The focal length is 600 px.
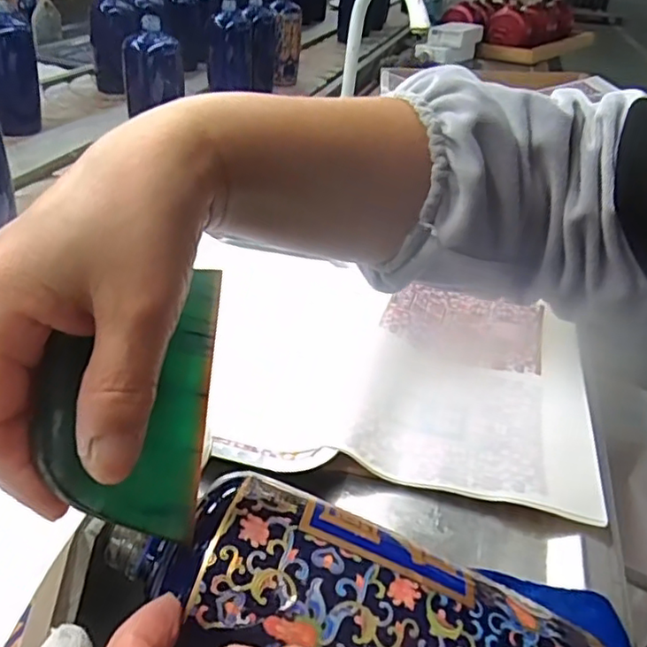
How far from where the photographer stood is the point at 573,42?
6.543ft

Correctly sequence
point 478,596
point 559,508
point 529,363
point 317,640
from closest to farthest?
point 317,640 → point 478,596 → point 559,508 → point 529,363

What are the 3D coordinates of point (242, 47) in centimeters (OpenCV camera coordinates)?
(-15.8, -53.6, 113.4)

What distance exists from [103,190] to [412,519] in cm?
30.8

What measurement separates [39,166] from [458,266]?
747 millimetres

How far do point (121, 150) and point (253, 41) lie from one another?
3.564 feet

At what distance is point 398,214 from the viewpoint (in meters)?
0.258

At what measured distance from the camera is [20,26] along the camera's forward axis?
2.915ft

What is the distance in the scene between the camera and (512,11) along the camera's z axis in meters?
1.936

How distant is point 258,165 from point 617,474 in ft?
3.918

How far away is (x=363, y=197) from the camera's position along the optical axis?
24.8cm

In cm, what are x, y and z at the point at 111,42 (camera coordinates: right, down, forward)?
(-42.8, -56.6, 117.5)

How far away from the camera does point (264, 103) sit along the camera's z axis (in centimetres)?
22.0

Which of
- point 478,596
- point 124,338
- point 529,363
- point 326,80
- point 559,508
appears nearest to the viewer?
point 124,338

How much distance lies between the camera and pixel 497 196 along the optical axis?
0.261 m

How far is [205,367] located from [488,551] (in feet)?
0.830

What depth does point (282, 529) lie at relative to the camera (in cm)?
22.3

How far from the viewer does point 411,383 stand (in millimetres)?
505

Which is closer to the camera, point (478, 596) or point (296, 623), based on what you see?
point (296, 623)

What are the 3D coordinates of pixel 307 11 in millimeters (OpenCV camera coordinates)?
(-60, -1180, 2205)

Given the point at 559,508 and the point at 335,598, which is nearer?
the point at 335,598

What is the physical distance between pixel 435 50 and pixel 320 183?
167.8 centimetres
